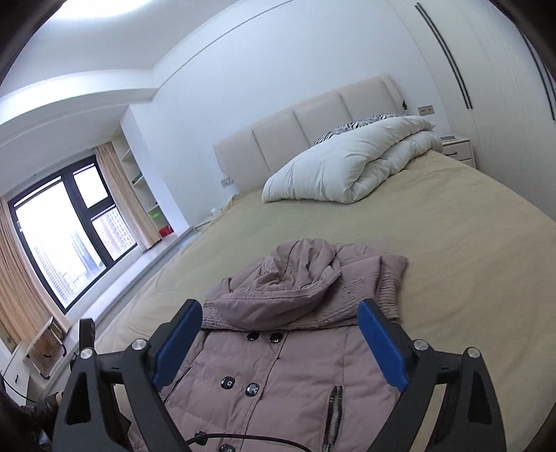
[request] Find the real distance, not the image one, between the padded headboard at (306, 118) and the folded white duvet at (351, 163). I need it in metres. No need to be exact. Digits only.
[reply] 1.2
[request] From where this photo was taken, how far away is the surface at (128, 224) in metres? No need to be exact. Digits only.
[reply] 2.2
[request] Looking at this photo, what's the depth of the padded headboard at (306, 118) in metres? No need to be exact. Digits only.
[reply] 1.6
